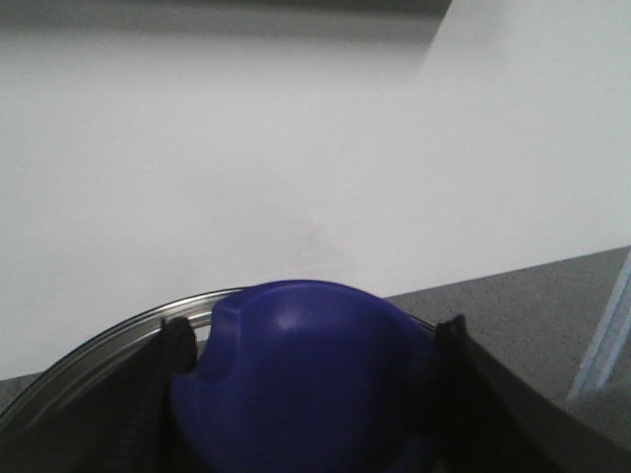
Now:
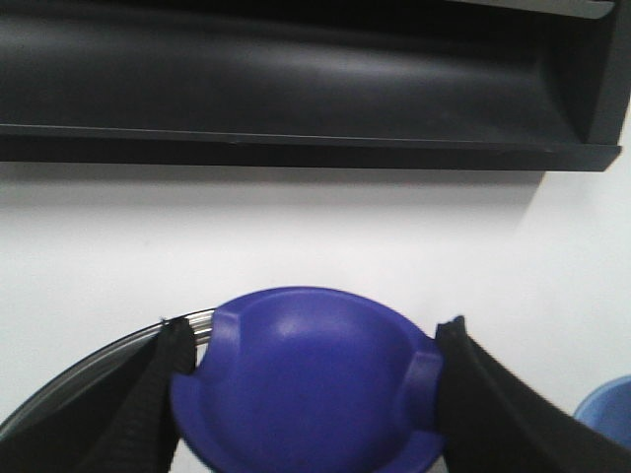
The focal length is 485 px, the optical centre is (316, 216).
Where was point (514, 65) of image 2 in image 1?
out of view
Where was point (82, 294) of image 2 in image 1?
out of view
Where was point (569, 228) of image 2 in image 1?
[475, 72]
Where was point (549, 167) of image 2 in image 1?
out of view
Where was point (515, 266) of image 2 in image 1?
[415, 118]
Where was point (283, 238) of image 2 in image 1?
[120, 80]
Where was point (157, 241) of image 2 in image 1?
out of view
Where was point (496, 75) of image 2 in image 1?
out of view
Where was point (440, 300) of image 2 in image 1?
[331, 159]
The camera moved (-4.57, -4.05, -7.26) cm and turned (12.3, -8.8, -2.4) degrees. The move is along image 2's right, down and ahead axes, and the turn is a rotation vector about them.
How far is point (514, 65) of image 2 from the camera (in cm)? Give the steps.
In image 1: out of view, so can't triangulate
Depth ≈ 42.7 cm
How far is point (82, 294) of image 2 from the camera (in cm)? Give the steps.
In image 1: out of view, so can't triangulate
Depth ≈ 37.9 cm
